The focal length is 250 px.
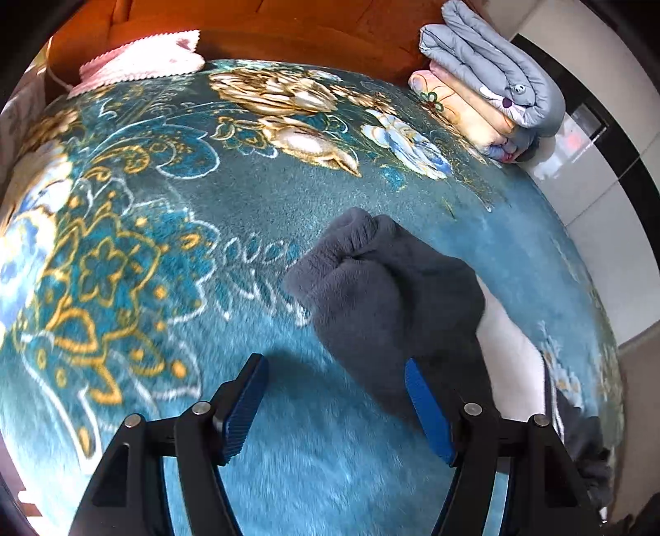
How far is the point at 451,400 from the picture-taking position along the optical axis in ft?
0.248

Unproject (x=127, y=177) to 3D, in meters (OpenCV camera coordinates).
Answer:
(-0.157, -0.085, 0.132)

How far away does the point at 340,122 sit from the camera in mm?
313

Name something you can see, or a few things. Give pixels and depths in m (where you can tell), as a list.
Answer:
- blanket (144, 267): 0.113 m
- pink cloth (140, 62)

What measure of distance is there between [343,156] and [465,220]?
0.186m

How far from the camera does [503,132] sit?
1.760 feet

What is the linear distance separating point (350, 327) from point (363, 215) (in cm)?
6.8

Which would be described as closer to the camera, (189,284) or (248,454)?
(248,454)

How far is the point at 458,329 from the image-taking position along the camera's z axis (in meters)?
0.164

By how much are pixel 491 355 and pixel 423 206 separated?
0.608ft

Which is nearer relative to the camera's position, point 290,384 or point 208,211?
point 290,384

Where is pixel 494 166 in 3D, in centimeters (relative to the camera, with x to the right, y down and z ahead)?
(51.8, -39.1, 62.6)

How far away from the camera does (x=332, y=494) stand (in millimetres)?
97

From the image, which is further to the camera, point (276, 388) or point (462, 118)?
point (462, 118)

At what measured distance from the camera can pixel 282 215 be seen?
0.178 meters

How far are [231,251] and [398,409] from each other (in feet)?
0.449

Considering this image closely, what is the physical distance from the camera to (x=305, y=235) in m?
0.178

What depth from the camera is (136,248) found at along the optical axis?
0.379ft
